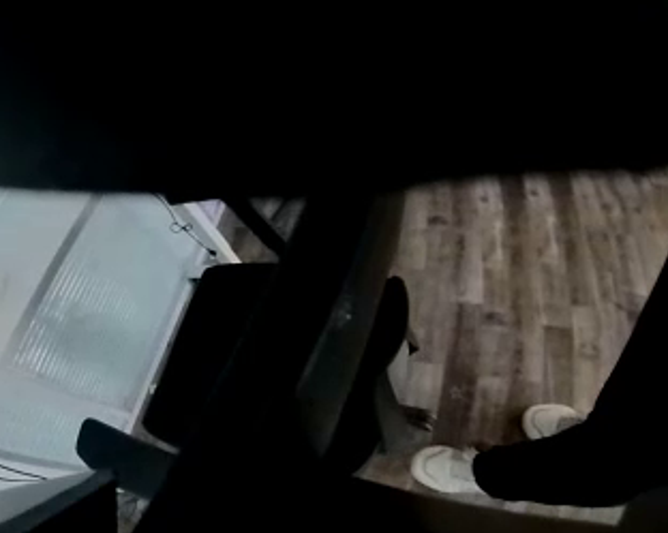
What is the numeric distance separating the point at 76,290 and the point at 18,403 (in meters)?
0.443

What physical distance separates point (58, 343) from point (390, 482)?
117.8 cm

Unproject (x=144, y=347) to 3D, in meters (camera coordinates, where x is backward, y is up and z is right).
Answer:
(-1.168, -0.337, -0.782)

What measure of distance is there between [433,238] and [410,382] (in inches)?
22.54

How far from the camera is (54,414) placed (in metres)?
0.730

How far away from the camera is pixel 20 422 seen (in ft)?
1.982

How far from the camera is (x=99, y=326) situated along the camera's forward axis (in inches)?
37.26

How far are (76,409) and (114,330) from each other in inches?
13.69

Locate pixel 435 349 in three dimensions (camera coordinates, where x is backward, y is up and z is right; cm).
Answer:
(-112.1, -26.7, 35.0)

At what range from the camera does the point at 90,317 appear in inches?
35.92

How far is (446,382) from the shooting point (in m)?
1.058

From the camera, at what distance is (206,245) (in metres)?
1.154

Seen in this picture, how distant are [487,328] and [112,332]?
4.433 feet

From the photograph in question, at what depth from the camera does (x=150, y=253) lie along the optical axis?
1213 mm

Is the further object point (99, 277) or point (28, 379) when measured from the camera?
point (99, 277)

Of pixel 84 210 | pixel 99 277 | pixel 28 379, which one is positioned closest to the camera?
pixel 84 210

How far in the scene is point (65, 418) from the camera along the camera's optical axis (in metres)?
0.770

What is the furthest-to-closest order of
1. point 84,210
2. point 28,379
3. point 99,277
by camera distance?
point 99,277 → point 28,379 → point 84,210

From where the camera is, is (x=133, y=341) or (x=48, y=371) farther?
(x=133, y=341)

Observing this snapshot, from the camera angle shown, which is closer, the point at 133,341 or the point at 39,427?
the point at 39,427

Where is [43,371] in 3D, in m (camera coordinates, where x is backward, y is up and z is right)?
(-0.708, -0.321, -0.904)

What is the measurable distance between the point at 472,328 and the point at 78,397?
1.414m

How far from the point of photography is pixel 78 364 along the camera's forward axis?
84.3 cm
